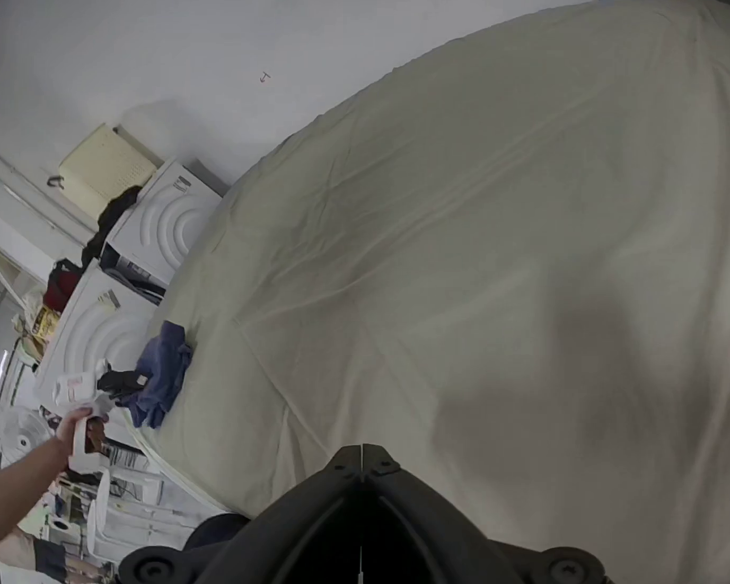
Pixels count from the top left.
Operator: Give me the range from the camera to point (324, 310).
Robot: Its depth is about 0.286 metres.
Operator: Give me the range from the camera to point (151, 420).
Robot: Its depth is about 0.419 metres.
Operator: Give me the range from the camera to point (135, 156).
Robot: Its depth is about 1.207 metres.
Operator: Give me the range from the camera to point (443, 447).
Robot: Its depth is about 0.153 metres.
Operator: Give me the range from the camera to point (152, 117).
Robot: Its depth is about 1.125 metres.
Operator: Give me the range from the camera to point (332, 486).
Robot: Its depth is about 0.075 metres.
